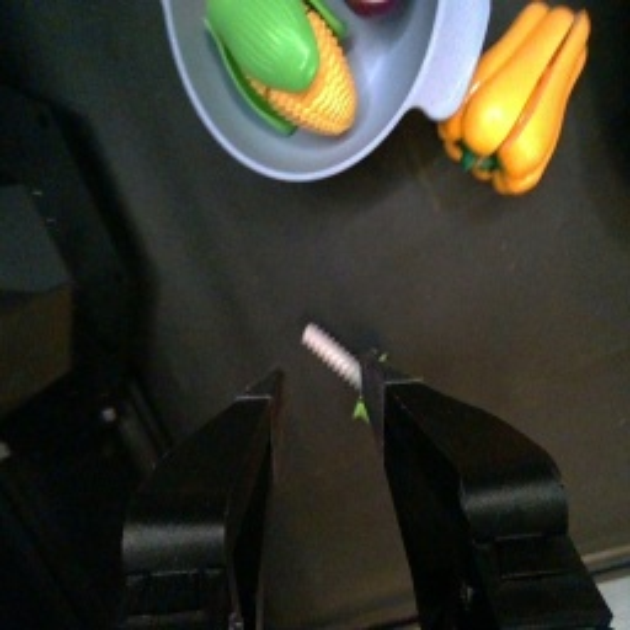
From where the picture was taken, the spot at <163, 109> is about 24.9 cm away.
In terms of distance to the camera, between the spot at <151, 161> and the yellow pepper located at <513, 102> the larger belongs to the spot at <151, 161>.
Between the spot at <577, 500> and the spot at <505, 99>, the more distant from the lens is the spot at <577, 500>.
